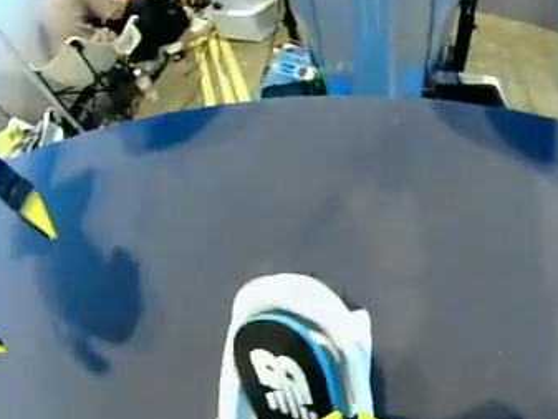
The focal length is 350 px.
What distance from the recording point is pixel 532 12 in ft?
4.955

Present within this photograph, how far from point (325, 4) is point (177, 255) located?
1.789 ft

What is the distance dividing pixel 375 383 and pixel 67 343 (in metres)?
0.343

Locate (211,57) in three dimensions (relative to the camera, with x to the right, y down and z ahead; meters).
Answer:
(-0.436, -0.920, 1.947)

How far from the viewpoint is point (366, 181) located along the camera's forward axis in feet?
1.087

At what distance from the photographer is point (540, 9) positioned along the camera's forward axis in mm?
1461

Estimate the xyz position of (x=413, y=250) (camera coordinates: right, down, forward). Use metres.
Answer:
(0.115, 0.034, 0.284)

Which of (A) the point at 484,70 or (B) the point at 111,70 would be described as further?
(B) the point at 111,70

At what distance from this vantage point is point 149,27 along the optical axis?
1.869 meters

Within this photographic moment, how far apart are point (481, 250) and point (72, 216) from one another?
0.497 meters

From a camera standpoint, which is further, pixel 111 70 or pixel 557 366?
pixel 111 70

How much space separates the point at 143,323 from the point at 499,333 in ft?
1.077

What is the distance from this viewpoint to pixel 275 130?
1.300ft

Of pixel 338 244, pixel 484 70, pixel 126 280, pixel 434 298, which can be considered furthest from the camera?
pixel 484 70

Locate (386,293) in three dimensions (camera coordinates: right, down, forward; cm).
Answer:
(8.8, 6.9, 27.1)

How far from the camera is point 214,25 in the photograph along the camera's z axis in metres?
2.119

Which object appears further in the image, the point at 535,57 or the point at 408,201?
the point at 535,57

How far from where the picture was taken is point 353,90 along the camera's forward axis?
751 millimetres

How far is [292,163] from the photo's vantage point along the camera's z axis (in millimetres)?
365

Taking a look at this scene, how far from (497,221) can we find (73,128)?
6.878 feet

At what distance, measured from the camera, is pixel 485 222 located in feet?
0.916

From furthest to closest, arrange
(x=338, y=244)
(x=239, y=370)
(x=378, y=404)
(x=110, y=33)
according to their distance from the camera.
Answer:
(x=110, y=33), (x=338, y=244), (x=378, y=404), (x=239, y=370)

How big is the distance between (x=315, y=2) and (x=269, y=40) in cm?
141.0
